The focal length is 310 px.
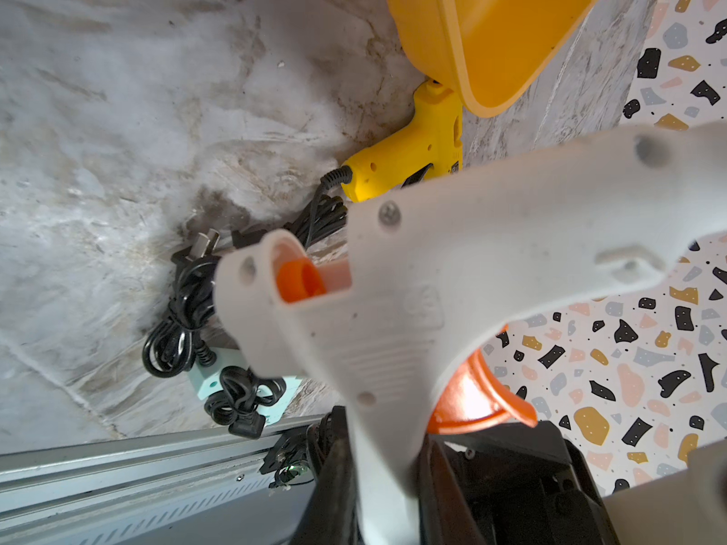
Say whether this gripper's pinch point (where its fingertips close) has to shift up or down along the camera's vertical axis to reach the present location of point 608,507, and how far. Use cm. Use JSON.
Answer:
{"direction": "down", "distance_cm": 4.7}

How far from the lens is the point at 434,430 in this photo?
87 mm

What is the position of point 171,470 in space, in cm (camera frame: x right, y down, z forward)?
(-18.1, 17.7, 30.0)

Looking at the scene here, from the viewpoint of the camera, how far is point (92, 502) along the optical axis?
0.857ft

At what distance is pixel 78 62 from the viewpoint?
0.418 feet

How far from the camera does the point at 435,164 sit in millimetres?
254

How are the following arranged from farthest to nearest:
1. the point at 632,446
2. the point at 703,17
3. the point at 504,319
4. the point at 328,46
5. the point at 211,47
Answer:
the point at 632,446 → the point at 703,17 → the point at 328,46 → the point at 211,47 → the point at 504,319

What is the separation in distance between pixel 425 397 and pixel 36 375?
8.78 inches

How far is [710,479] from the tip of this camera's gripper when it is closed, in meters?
0.113

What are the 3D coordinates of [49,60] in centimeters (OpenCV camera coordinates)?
(-11.3, -7.2, 12.3)

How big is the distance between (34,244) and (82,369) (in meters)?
0.082

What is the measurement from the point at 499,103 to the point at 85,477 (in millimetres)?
384

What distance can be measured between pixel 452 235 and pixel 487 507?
0.159 m

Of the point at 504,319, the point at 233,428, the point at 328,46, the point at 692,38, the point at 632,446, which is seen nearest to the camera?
the point at 504,319

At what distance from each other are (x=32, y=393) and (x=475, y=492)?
24.8 cm

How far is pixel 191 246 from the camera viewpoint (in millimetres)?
183

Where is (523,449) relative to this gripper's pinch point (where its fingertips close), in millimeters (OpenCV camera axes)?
(63, 19, 33)

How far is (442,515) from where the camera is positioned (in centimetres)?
6.0

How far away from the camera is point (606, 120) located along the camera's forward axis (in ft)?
1.709

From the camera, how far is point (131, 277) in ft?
0.596

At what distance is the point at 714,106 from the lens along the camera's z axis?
469mm

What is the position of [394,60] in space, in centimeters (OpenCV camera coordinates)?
(2.2, -13.1, 20.6)

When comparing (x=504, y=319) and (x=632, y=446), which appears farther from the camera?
(x=632, y=446)

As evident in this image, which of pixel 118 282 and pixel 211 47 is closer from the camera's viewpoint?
pixel 211 47

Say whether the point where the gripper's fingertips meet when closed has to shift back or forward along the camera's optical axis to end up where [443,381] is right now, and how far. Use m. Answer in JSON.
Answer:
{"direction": "back", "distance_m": 0.026}

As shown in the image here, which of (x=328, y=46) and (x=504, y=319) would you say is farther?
(x=328, y=46)

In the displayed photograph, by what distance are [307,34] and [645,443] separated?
0.770 m
